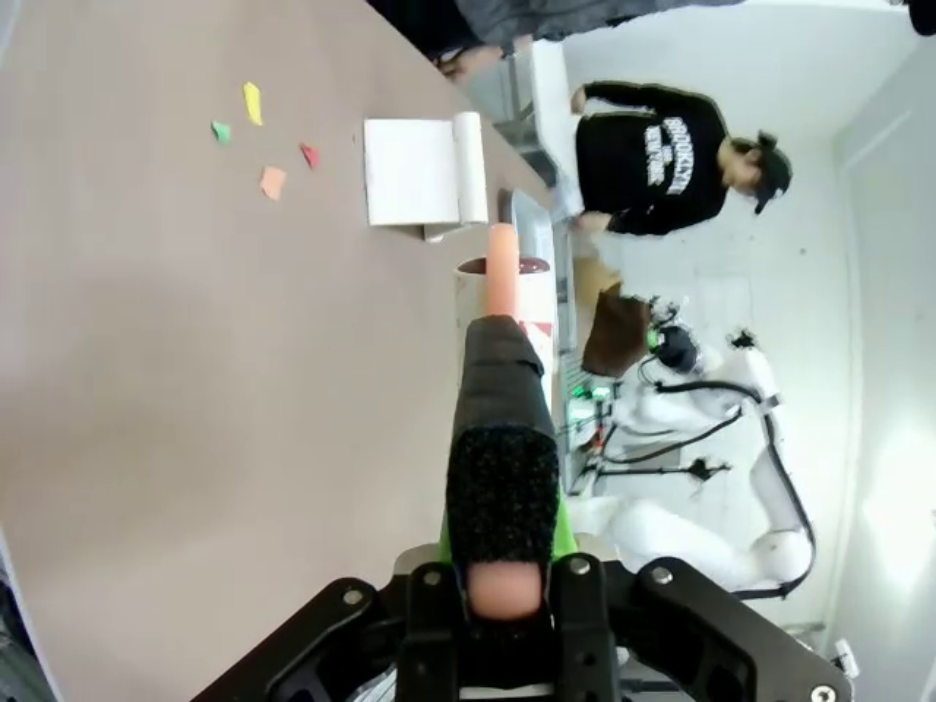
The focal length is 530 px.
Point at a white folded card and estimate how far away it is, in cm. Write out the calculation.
Position in the image: (419, 174)
Endpoints: (364, 179), (484, 170)
Apparent size = √((484 − 364)² + (179 − 170)²) = 120 px
Actual size ≈ 11.3 cm
Depth = focal length × actual size / apparent size = 530 × 11.3 / 120 = 49.9 cm
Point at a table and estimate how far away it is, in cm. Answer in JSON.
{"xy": [146, 382], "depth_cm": 24.3}
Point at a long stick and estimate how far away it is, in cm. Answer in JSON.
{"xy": [502, 366], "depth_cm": 11.8}
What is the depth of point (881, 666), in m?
2.264
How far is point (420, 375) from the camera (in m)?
0.562
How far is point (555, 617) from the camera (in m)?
0.096
